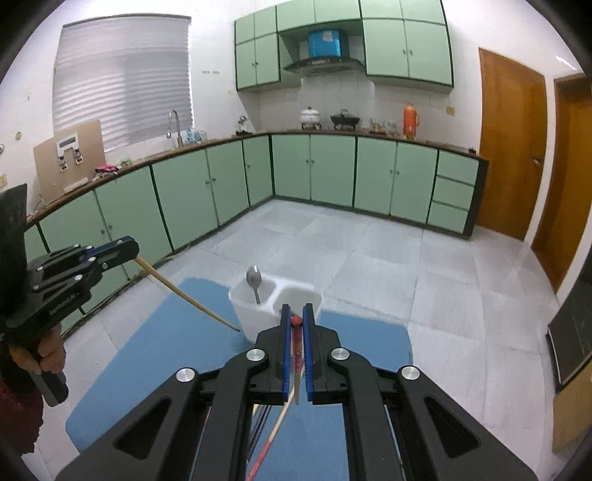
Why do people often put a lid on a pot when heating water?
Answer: A lid traps heat and steam, so the water boils faster and uses less energy.
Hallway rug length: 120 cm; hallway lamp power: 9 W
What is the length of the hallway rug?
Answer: It is 120 cm.
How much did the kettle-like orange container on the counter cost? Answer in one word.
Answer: Unknown
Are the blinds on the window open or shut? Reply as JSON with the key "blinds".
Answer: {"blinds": "shut"}
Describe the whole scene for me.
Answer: This is a kitchen with light green cabinets along the walls, a dark countertop and a pale tiled floor. A white holder with a metal spoon in it stands on a blue surface in the middle, with a black gripper in front of it. On the left, a second black gripper is being held by a hand and has a long wooden stick in its jaws.
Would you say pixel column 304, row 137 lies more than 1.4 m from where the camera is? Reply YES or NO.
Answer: YES
